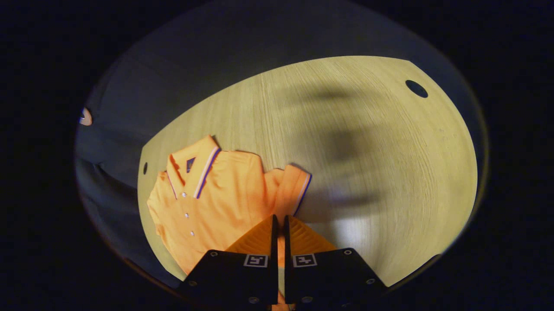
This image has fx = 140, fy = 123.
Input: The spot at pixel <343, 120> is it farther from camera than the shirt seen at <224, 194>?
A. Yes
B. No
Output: B
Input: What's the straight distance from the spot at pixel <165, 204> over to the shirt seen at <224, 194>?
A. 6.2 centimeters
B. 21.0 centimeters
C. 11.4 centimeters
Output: B
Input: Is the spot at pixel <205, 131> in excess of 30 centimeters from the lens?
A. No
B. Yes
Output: A
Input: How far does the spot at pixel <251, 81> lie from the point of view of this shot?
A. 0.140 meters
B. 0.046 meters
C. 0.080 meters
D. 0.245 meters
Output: D
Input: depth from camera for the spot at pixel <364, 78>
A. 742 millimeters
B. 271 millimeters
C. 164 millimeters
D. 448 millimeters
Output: C
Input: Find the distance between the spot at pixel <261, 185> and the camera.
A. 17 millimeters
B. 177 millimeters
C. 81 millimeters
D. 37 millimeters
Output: B
